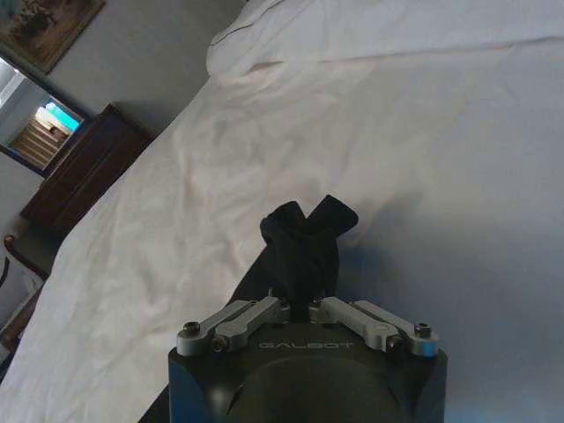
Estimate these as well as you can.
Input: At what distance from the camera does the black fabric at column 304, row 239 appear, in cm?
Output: roughly 22 centimeters
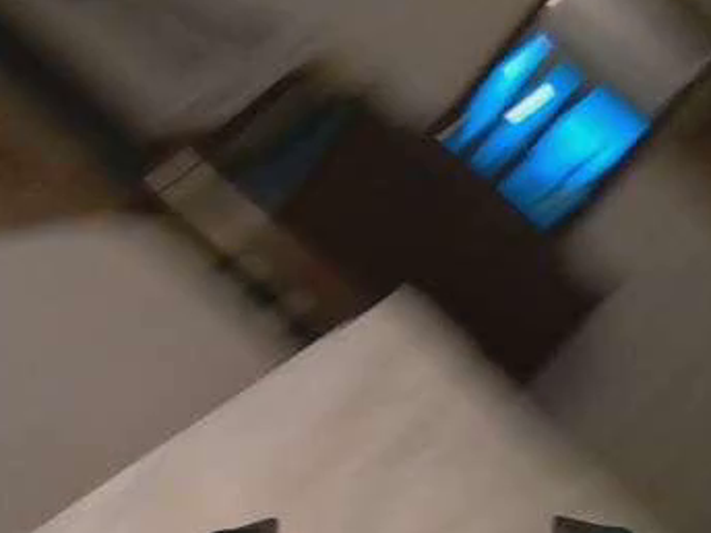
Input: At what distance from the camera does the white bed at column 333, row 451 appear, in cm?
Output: roughly 97 centimeters
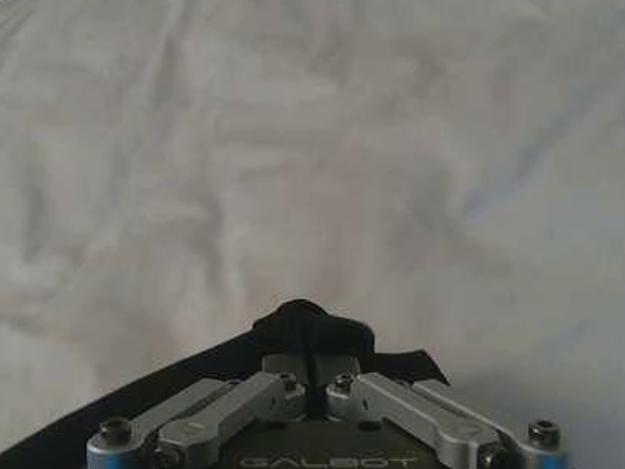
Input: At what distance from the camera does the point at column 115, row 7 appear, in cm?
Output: roughly 85 centimeters
